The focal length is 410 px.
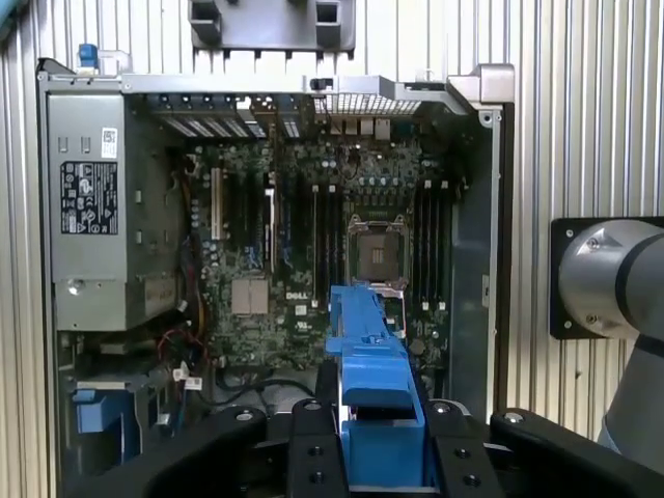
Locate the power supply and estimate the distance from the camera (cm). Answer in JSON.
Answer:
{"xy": [98, 209], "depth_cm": 36.3}

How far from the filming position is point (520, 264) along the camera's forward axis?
545 millimetres

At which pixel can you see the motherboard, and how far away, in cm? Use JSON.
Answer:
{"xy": [301, 228], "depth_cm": 51.2}

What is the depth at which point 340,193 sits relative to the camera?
51.0 cm

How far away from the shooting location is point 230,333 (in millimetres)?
523

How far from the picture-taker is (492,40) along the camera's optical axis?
525 millimetres

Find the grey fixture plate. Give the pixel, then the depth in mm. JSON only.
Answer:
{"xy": [269, 27], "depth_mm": 513}

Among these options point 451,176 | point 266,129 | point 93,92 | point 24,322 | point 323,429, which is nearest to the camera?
point 323,429

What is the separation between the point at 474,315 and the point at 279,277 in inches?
9.25

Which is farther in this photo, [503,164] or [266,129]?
[266,129]

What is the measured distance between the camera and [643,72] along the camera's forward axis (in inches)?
20.88

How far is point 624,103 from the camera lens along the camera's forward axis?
0.53 metres

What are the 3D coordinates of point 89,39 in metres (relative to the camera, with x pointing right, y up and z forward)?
(-0.306, 0.272, 0.513)

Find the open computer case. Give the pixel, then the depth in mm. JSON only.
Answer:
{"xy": [472, 209], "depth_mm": 452}

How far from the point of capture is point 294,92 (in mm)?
358

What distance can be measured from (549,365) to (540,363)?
0.01 m

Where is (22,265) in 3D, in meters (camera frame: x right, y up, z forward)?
(-0.412, -0.014, 0.541)

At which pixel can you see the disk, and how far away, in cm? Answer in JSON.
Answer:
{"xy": [370, 354], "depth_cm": 13.5}

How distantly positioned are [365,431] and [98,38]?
0.60 m

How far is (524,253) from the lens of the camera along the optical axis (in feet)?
1.78

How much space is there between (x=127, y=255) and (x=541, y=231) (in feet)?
1.62

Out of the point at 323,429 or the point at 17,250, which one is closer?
the point at 323,429

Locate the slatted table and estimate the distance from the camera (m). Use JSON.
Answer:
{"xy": [580, 105], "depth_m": 0.531}
